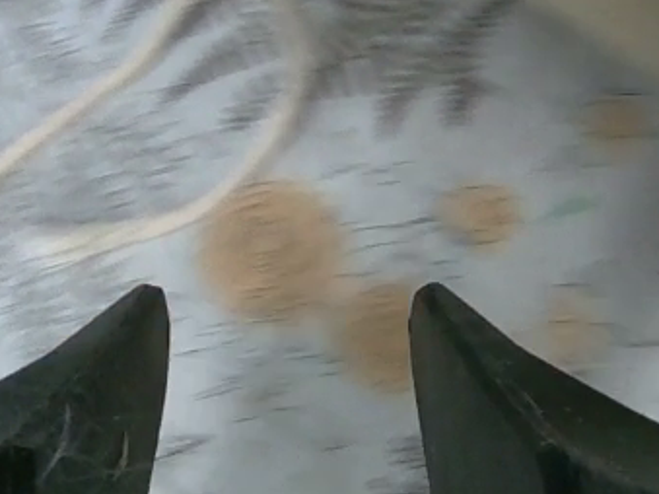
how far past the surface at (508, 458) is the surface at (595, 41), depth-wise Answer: 14.6cm
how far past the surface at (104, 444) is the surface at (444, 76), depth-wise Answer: 13.3cm
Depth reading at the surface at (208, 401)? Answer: 22.0cm
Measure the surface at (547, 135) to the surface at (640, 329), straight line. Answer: 5.5cm
